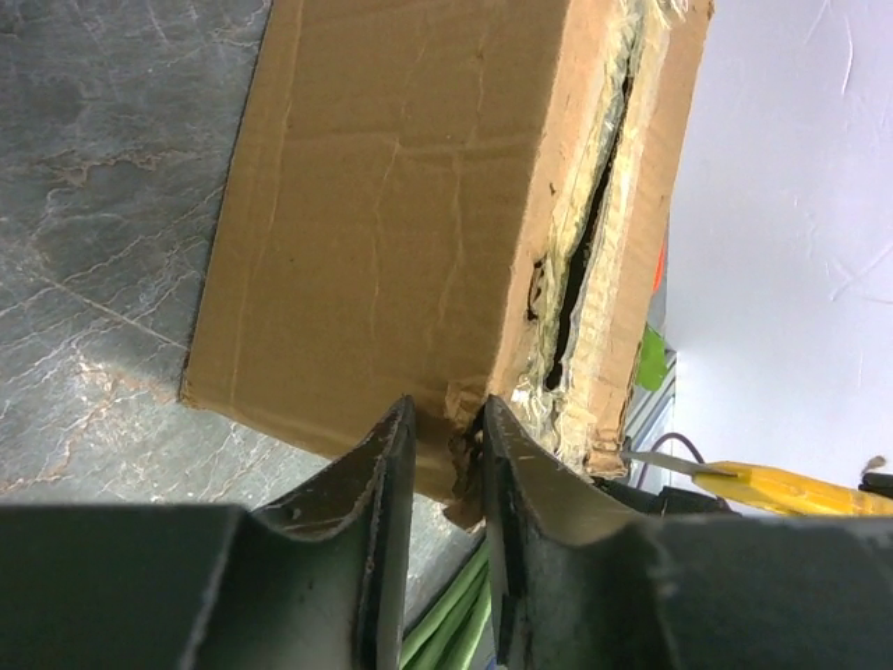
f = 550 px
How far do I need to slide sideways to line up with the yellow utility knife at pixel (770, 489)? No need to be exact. Right 7cm.
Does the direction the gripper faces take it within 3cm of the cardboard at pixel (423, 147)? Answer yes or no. No.
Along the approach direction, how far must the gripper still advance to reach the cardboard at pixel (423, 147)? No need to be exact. Approx. 6cm.
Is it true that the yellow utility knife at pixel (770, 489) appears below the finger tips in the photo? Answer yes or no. Yes.
